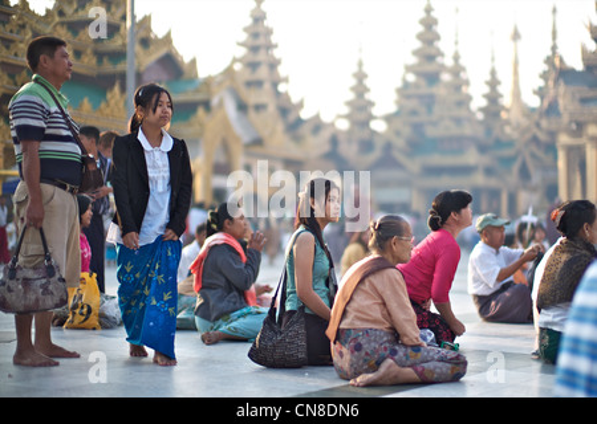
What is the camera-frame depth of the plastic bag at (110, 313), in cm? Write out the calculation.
Edges: (106, 293), (109, 329)
Real size across the view ~ 28.1 cm
Size in pixels = sqrt((109 - 106)**2 + (329 - 293)**2) = 36 px
Focal length ~ 860 px
Distance from the camera = focal length * real size / size in pixels = 860 * 28.1 / 36 = 671.3 cm
